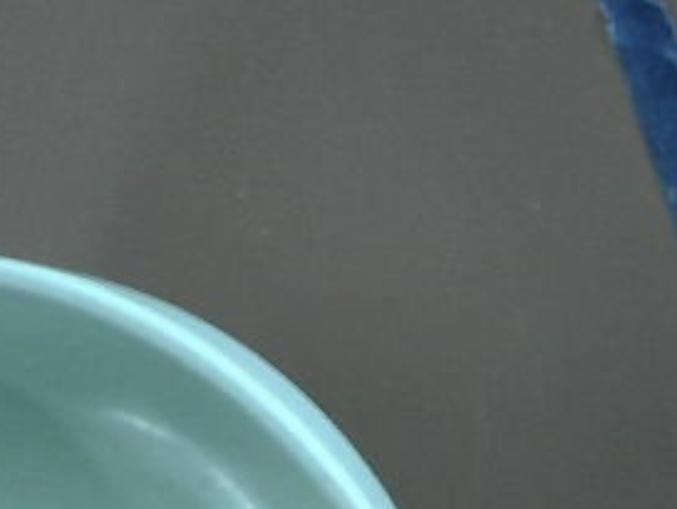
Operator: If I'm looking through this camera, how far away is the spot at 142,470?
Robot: 198 mm
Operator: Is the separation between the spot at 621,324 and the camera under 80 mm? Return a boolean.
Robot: false
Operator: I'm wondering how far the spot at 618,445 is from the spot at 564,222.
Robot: 37 mm
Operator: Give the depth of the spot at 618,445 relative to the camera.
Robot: 188 mm
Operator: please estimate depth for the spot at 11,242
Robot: 218 mm
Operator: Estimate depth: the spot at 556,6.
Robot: 179 mm
